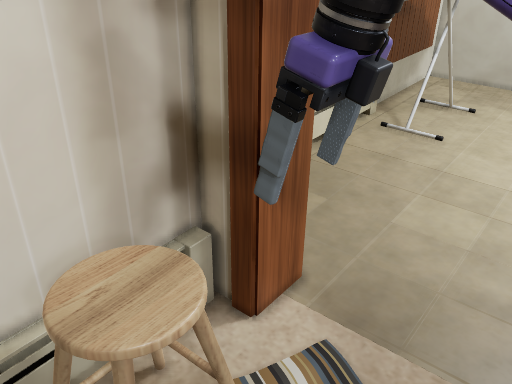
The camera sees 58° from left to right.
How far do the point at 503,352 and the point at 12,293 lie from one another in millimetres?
1284

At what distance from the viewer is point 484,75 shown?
3.645 metres

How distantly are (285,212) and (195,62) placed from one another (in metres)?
0.491

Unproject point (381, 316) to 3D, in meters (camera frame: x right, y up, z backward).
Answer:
(0.387, -0.384, -1.428)

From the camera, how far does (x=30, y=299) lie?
1.026m

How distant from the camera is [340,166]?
92.61 inches

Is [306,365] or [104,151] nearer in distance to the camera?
[104,151]

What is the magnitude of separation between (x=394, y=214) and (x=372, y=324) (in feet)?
2.214

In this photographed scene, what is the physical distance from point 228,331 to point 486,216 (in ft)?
4.073

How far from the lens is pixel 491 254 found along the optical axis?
171.5 cm

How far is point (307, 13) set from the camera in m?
1.126

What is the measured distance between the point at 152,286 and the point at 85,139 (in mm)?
372

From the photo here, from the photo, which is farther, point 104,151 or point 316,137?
point 316,137

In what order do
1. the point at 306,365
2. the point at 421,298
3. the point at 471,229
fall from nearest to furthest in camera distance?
1. the point at 306,365
2. the point at 421,298
3. the point at 471,229

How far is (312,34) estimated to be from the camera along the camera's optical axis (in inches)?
15.22

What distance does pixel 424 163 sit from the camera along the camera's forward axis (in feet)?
7.863

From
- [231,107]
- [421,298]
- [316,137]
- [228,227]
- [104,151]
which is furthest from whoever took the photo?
[316,137]

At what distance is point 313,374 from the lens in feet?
4.022

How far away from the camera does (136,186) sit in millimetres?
1168

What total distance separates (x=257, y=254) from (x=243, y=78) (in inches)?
19.69

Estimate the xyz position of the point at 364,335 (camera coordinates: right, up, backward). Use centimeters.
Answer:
(31.9, -42.2, -135.9)

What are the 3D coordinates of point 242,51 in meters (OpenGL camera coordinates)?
(-0.031, 0.318, -1.045)

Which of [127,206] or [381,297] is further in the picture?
[381,297]
